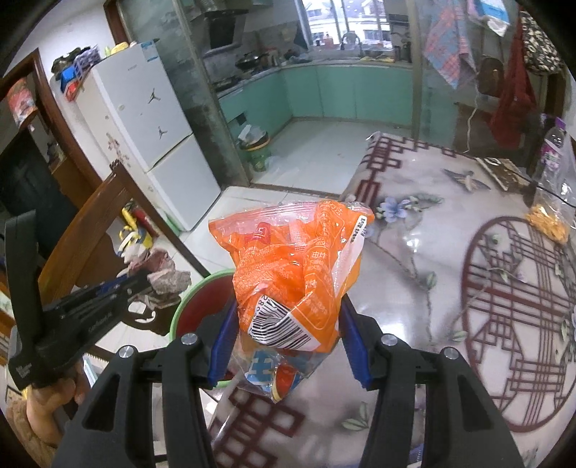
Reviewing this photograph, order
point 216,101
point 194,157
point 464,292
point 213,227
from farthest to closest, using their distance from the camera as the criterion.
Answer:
point 194,157 → point 216,101 → point 464,292 → point 213,227

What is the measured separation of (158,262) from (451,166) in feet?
2.011

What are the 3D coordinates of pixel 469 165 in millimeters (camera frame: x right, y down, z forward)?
(469, -200, 404)

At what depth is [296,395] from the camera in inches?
8.77

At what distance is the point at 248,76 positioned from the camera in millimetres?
1697

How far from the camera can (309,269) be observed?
104 millimetres

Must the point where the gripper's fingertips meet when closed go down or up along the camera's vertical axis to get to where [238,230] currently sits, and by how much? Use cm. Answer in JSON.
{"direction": "up", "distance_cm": 4.5}

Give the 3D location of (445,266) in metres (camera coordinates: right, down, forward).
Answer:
(0.242, 0.038, 0.278)

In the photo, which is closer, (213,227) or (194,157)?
(213,227)

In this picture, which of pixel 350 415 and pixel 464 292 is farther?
pixel 464 292

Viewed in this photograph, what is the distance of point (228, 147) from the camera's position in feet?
5.084

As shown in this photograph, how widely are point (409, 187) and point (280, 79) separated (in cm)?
244.7

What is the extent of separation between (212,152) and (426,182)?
1.670 meters

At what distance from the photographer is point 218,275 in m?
0.460

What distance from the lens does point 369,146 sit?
0.514 meters

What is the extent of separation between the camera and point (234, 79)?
5.036 ft

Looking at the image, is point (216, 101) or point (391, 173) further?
point (216, 101)

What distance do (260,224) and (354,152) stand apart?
6.373 ft

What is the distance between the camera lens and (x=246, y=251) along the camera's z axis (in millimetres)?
129

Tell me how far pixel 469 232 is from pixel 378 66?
2.218 meters

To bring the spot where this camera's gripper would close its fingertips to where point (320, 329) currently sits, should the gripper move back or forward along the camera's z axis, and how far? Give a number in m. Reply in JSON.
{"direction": "back", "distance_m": 0.034}

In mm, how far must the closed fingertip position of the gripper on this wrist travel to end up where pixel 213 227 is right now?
75

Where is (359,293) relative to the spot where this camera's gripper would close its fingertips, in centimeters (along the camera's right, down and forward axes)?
(9.6, 3.4, 16.1)

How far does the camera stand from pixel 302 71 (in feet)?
6.362

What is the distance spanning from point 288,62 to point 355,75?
2.775ft

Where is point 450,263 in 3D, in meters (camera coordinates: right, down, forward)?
(0.253, 0.032, 0.278)

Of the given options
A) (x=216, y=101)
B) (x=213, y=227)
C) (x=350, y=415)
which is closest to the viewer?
(x=213, y=227)
